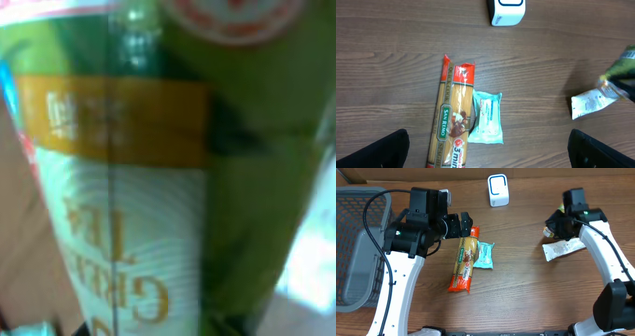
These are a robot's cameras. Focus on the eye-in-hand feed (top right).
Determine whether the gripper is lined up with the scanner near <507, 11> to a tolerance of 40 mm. no
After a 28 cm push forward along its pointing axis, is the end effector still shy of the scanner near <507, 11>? yes
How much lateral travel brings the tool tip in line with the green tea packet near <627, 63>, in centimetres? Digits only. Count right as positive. 30.4
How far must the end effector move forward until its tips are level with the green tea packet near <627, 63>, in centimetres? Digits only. 24.1
